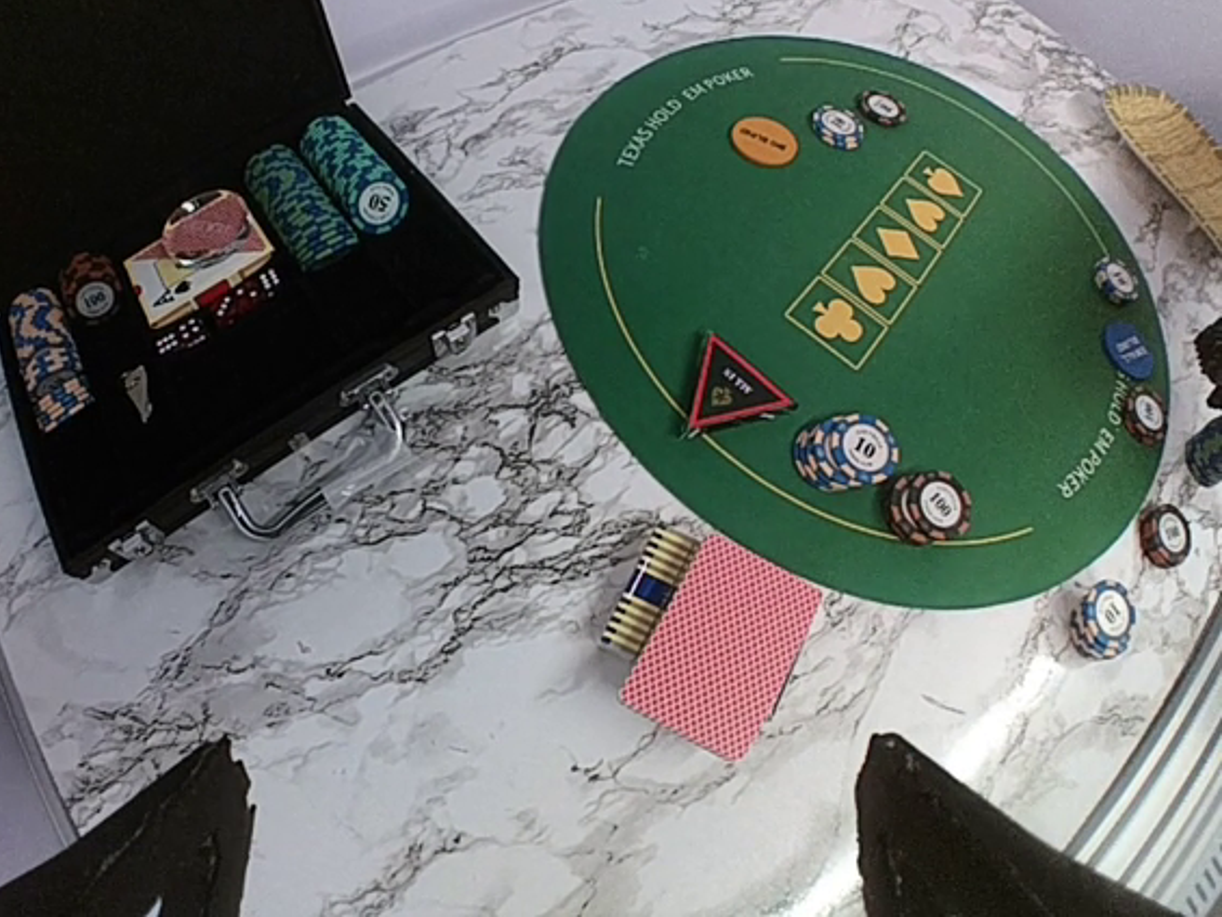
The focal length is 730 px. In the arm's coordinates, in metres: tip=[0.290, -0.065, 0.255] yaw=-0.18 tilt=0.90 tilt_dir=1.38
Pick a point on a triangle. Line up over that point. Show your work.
Triangle: pixel (734, 392)
Where the gripper would land: (548, 765)
Offset right in the picture ≈ 0.105 m
Offset up in the picture ≈ 0.189 m
Picture right, in the arm's axes = (cos(yaw), sin(yaw)) = (cos(-0.18), sin(-0.18)) = (0.984, -0.179)
Picture up, in the arm's axes = (-sin(yaw), cos(yaw)) = (0.179, 0.984)
Move = offset right * picture right + offset up * picture up = 0.105 * (0.984, -0.179) + 0.189 * (0.179, 0.984) = (0.137, 0.167) m
New position = tip + move = (0.290, -0.065) + (0.137, 0.167) = (0.427, 0.102) m
Distance to move = sqrt(0.137^2 + 0.167^2) = 0.216 m
Lined up before the move (within 0.02 m)? 0.216 >= 0.02, so no
